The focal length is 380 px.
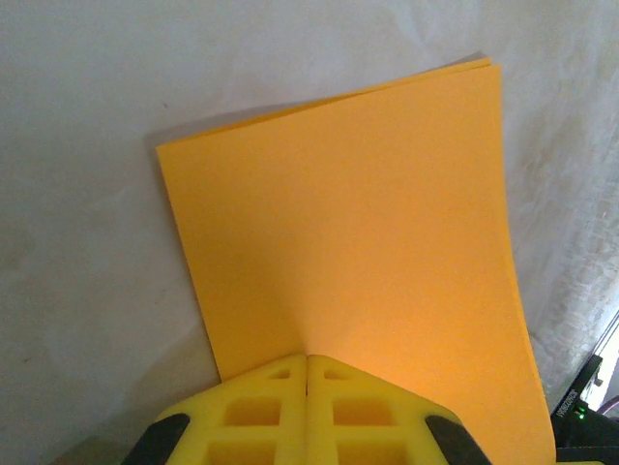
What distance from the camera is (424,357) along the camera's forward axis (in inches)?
4.85

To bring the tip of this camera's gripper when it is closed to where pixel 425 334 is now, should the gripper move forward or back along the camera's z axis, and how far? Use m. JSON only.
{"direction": "forward", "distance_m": 0.026}

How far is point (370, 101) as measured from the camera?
8.2 centimetres

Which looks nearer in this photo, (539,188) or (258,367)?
(258,367)

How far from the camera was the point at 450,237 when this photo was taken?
11.5 centimetres

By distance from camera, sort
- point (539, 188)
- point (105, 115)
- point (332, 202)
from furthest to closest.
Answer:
1. point (539, 188)
2. point (332, 202)
3. point (105, 115)

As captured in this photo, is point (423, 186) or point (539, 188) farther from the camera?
point (539, 188)

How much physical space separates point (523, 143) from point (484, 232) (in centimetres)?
4.3

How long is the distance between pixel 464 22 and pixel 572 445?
44.0 cm

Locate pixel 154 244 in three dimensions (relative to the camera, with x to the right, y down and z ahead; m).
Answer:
(-0.024, 0.001, 0.061)

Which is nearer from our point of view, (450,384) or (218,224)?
(218,224)

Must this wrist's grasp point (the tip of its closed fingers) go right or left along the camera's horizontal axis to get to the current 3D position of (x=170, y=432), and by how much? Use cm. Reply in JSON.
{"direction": "left", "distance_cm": 2.2}

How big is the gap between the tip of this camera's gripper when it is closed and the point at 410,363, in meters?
0.04

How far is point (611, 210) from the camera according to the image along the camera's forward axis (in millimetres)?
278

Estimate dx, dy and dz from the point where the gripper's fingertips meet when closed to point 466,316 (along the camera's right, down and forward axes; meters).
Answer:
(0.056, -0.006, 0.039)

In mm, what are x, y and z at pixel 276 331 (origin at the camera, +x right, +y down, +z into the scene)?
(-6, 21, 82)

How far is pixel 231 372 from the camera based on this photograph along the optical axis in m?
0.08

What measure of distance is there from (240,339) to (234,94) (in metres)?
0.05

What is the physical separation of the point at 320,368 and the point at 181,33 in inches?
2.67

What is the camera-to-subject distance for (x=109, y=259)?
0.06 m

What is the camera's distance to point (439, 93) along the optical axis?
96 mm

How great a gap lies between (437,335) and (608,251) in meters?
0.29

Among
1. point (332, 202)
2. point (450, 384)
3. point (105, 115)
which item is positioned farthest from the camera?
point (450, 384)

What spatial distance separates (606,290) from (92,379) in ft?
1.49

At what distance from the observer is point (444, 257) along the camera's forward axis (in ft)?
0.38

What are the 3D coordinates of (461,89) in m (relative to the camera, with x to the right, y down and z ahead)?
(0.043, -0.040, 0.102)

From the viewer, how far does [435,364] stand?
0.421ft
